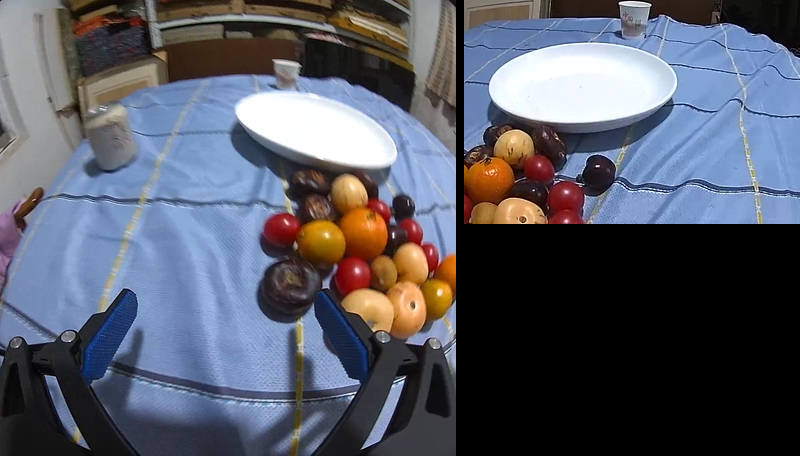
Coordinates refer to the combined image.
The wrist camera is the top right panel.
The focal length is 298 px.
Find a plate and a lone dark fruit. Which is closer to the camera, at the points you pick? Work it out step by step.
Plate: at (582, 84), depth ≈ 42.4 cm
Lone dark fruit: at (598, 171), depth ≈ 26.2 cm
Compare the depths: 26.2 < 42.4
Closer to the camera: lone dark fruit
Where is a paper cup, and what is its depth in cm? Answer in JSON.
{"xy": [635, 19], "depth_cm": 60.6}
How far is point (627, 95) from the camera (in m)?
0.404
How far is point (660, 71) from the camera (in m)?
0.426
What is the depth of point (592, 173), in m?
0.262
